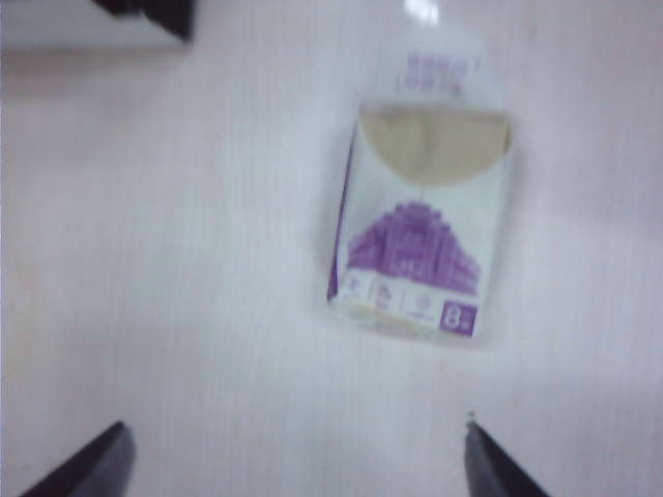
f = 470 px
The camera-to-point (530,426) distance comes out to 16.8 cm.
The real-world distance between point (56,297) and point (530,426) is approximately 21.6 cm.
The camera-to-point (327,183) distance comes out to 19.1 cm.
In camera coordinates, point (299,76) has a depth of 19.5 cm.
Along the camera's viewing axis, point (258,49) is 20.0 cm out.
